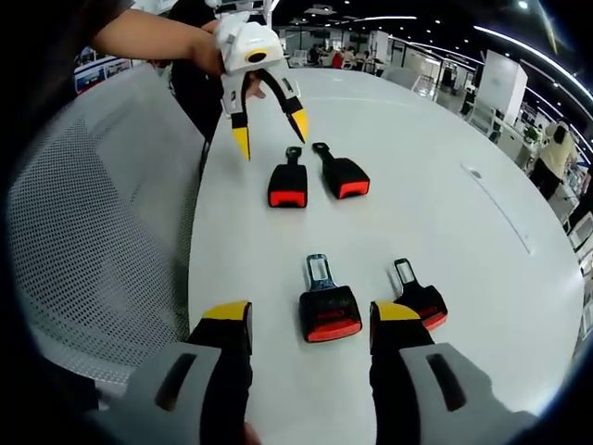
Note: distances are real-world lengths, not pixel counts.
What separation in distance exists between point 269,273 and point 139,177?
0.207 metres

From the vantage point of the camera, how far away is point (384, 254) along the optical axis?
21.9 cm

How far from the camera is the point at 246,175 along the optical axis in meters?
0.305

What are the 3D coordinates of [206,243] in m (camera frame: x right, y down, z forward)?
(-0.119, 0.027, 0.219)

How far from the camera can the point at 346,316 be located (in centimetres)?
14.8

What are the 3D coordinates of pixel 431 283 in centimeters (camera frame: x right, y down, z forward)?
(15.4, 7.5, 19.2)

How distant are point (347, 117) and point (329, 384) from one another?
545 millimetres

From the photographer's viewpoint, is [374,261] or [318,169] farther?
[318,169]

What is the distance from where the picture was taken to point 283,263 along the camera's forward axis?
208 millimetres

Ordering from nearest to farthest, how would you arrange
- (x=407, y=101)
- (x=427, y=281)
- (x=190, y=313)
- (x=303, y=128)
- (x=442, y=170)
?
(x=190, y=313)
(x=427, y=281)
(x=303, y=128)
(x=442, y=170)
(x=407, y=101)

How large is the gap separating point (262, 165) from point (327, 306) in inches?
10.01

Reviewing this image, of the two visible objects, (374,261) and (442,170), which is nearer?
(374,261)

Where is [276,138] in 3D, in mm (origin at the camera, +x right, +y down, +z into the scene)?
(-57, -174, 387)

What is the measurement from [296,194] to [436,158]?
0.379m

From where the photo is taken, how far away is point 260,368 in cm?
13.5

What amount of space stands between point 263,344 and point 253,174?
0.248 m

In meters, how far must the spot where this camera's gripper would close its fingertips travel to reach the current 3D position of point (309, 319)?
0.031

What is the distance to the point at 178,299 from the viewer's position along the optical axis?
17.9 centimetres

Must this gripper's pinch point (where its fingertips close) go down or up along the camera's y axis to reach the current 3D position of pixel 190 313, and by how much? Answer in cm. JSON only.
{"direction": "down", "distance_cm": 3.2}

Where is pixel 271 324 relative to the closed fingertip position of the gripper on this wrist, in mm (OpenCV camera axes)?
(-34, 35, 38)

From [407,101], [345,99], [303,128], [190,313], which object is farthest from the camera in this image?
[407,101]

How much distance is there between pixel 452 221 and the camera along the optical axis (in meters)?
0.260

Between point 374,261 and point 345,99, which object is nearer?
point 374,261

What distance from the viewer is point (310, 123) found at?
1.409ft

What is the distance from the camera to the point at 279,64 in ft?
0.631

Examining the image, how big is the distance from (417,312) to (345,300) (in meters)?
0.074

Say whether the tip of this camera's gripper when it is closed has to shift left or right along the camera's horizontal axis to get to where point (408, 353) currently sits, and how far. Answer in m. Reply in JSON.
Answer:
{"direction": "right", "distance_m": 0.036}
